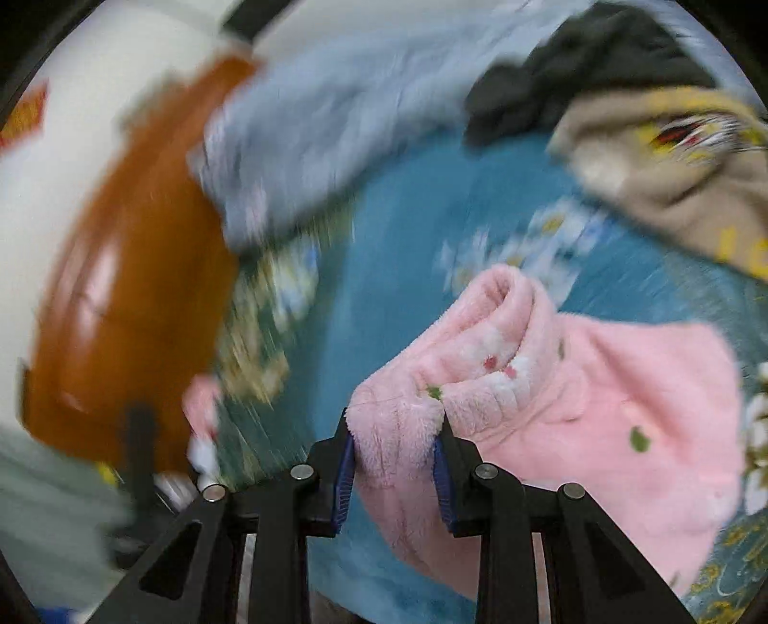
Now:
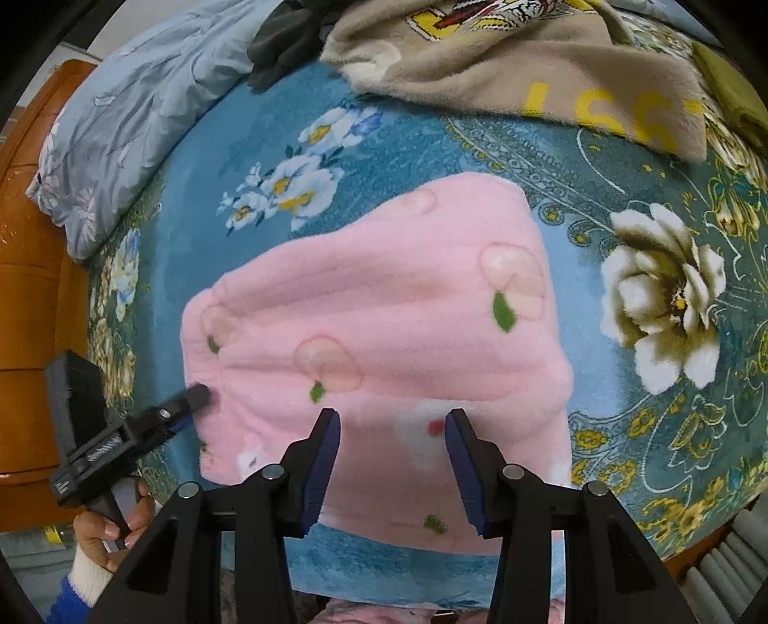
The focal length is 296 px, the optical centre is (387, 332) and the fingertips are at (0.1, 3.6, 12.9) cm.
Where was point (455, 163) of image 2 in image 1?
[668, 296]
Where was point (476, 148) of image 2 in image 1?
[684, 286]
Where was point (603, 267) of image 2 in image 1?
[748, 408]
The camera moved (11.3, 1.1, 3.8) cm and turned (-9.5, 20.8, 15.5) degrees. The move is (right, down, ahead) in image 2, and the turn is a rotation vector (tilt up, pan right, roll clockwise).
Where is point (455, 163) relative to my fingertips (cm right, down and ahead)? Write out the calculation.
Match in image 1: (668, 296)
Lens distortion: too large to triangulate
Depth ≈ 22.2 cm
Right of the camera ≈ 5.9 cm
Down from the camera ≈ -14.8 cm
Offset = (right, down, depth) - fingertips = (5.9, -14.8, 22.2) - (0.1, 3.6, 12.9) = (5.8, -18.4, 9.3) cm
Between the fingers? no
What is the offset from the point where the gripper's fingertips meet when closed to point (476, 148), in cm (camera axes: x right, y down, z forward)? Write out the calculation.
Match in image 1: (684, 286)
Lens distortion: too large to triangulate
Depth ≈ 21.6 cm
Right of the camera ≈ 8.0 cm
Down from the camera ≈ -16.4 cm
Offset = (right, down, depth) - fingertips = (8.0, -16.4, 21.6) - (0.1, 3.6, 12.9) = (7.9, -20.0, 8.7) cm
Between the fingers? no
